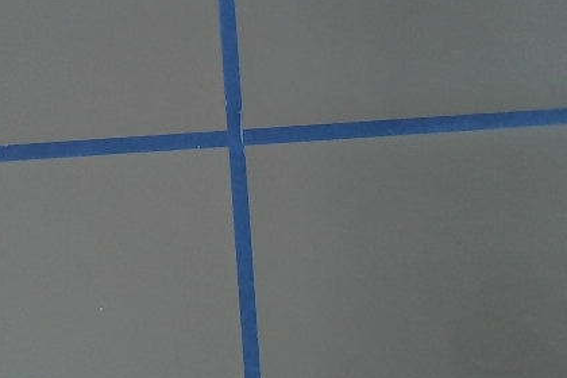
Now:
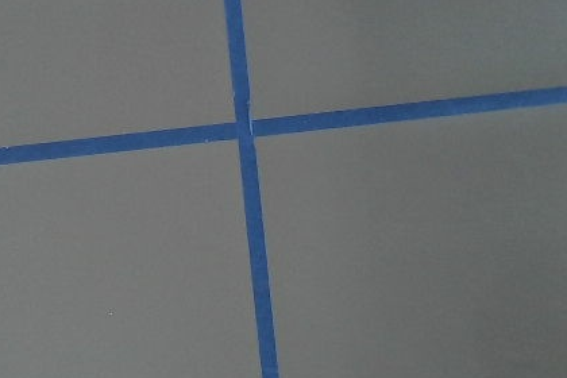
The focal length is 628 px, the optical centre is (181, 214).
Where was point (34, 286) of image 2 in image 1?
[27, 281]
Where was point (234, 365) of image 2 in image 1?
[217, 363]
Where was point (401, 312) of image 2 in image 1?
[378, 318]
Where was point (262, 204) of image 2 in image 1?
[250, 210]
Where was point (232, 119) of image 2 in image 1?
[224, 127]
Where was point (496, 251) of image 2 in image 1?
[470, 263]
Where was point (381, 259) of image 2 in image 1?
[361, 267]
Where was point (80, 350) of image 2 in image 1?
[69, 344]
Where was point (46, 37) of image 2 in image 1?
[48, 41]
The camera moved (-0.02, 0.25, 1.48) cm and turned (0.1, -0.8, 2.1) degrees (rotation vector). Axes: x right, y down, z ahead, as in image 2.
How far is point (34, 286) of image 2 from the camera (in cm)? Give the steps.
In image 1: (27, 281)
Lens distortion: small
Corrected for the turn = (27, 281) rotated by (-0.1, 0.8, -2.1) degrees = (39, 287)
Parallax in x = 39 - 34 = 5 px, too small to triangulate
Depth ≈ 36.3 cm
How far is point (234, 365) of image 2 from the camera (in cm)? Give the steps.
In image 1: (217, 363)
Lens distortion: small
Corrected for the turn = (217, 363) rotated by (-0.1, 0.8, -2.1) degrees = (231, 363)
Parallax in x = 231 - 234 = -3 px, too small to triangulate
Depth ≈ 36.3 cm
